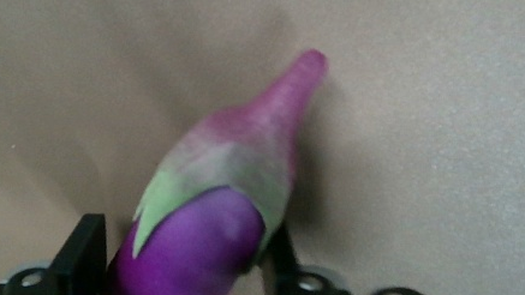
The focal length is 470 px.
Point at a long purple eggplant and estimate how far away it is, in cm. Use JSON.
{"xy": [212, 209], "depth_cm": 11.9}
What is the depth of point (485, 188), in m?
0.130
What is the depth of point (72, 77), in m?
0.158
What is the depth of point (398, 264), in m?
0.140
